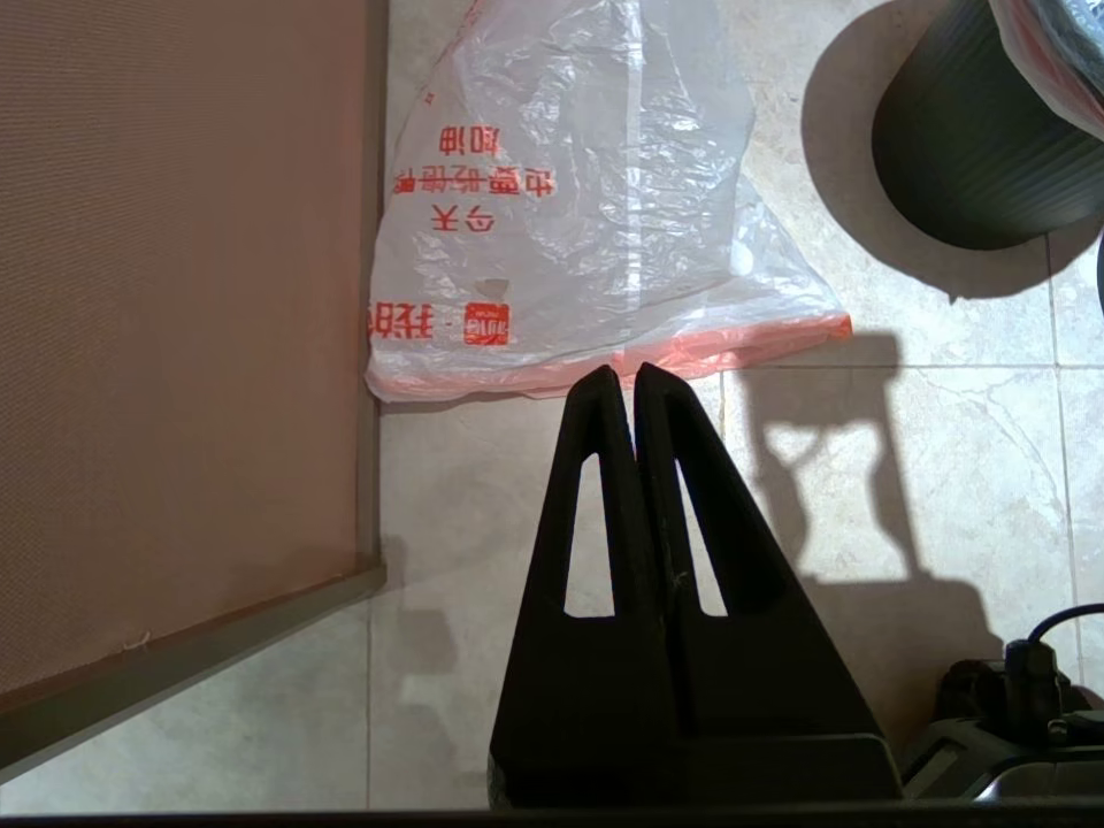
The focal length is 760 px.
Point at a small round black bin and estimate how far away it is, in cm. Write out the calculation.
Position in the image: (986, 151)
Endpoints: (902, 66), (1063, 227)
Apparent size = sqrt((1063 - 902)^2 + (227 - 66)^2) = 228 px
True size: about 17.7 cm
Depth = focal length * true size / apparent size = 760 * 17.7 / 228 = 59.0 cm
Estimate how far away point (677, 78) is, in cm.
56.1
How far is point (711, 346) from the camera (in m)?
0.66
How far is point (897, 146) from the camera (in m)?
0.63
